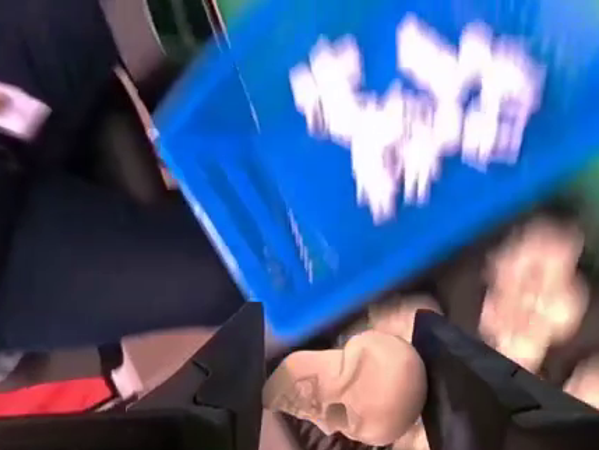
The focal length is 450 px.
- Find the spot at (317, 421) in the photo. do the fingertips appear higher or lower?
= higher
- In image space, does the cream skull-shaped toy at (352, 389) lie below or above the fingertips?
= below
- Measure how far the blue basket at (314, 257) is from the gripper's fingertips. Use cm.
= 12.1
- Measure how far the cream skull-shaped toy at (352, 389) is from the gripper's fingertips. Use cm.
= 2.1
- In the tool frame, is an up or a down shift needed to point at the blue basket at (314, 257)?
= down
